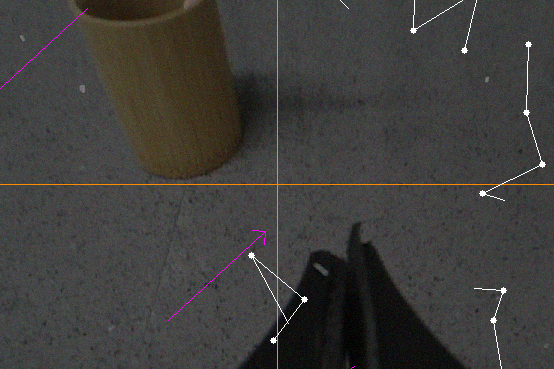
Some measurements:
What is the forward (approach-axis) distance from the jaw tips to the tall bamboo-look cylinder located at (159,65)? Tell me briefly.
About 20.9 centimetres.
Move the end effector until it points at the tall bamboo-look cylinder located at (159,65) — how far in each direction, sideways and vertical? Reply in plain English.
10.4 centimetres to the left and 0.2 centimetres up to line up with the tall bamboo-look cylinder located at (159,65).
